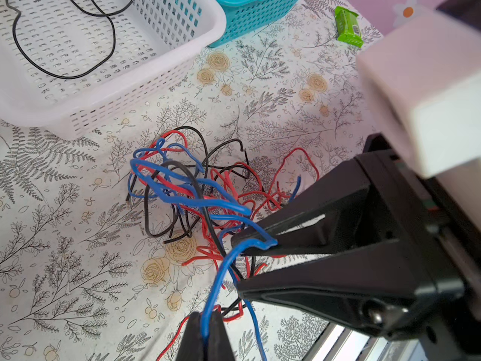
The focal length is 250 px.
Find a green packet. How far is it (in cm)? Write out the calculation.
Location: (345, 16)
Edge pixels: (346, 8), (350, 44)
Apparent size = sqrt((350 - 346)**2 + (44 - 8)**2) = 36 px
Physical size ~ 7.5 cm
Depth = focal length * physical size / apparent size = 250 * 7.5 / 36 = 52.1 cm
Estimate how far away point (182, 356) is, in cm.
7.2
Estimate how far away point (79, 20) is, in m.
0.383
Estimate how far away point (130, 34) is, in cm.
39.2
